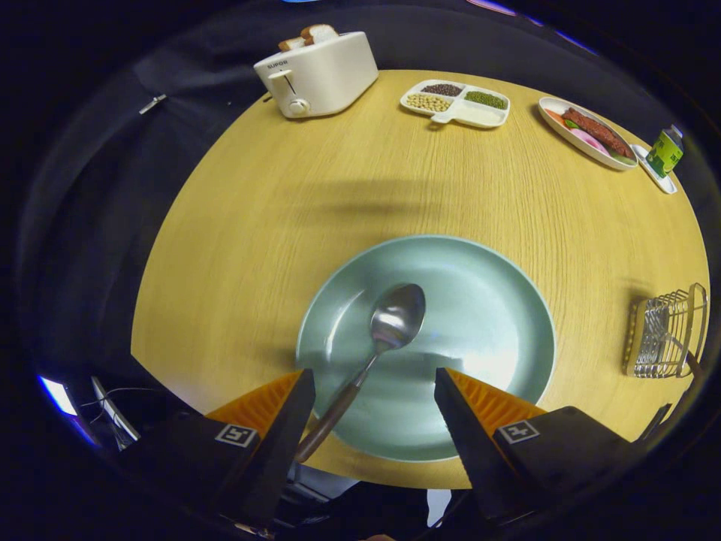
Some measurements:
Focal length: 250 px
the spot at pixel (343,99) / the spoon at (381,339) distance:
0.387 m.
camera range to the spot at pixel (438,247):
0.191 m.
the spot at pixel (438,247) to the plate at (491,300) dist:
0.067 m.
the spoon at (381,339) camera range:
0.184 m.
